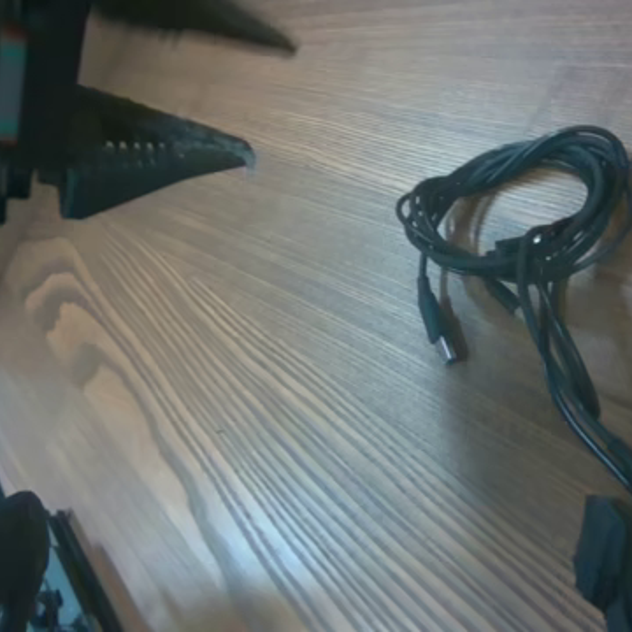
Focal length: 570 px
**How far must you still advance to be level with the small plug at pixel [438, 327]?**
8.2 inches

**Side offset from my fingertips to the small plug at pixel [438, 327]?**
2.4 inches right

